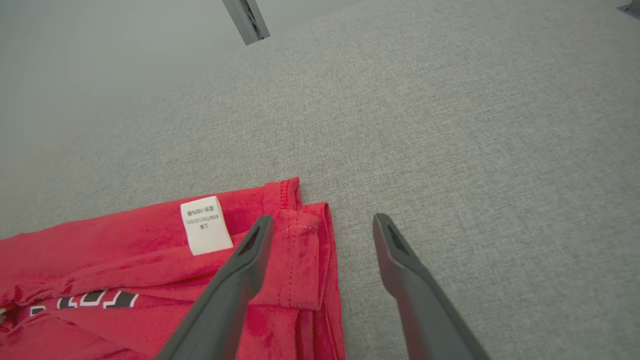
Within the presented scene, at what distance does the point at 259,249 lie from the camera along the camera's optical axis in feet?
0.278

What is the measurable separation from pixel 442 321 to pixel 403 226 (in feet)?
0.266

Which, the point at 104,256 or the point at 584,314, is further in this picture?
the point at 104,256

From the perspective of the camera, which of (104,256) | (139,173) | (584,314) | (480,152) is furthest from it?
(139,173)

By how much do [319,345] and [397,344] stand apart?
3.7 cm

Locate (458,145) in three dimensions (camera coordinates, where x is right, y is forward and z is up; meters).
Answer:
(0.088, 0.155, 0.034)

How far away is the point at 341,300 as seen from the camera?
0.131 meters

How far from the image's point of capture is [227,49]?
0.602m

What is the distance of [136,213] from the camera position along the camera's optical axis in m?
0.178

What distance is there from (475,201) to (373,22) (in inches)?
9.27

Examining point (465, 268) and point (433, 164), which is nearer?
point (465, 268)

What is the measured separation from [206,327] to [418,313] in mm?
55

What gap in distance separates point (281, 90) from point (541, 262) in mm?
230

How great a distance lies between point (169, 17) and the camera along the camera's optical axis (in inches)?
20.94

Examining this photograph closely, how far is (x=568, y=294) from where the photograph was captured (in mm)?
107

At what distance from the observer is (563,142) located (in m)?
0.140

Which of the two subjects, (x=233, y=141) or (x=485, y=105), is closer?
(x=485, y=105)

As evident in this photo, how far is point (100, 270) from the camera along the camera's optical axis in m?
0.166

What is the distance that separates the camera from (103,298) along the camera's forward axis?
16.4cm

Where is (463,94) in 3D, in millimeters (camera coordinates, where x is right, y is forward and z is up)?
(103, 175, 75)

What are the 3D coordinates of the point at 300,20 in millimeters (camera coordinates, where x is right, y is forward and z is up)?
(-46, 576, 425)

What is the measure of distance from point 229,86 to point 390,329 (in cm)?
27.5

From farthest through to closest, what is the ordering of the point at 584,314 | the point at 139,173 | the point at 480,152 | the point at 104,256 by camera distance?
the point at 139,173
the point at 104,256
the point at 480,152
the point at 584,314
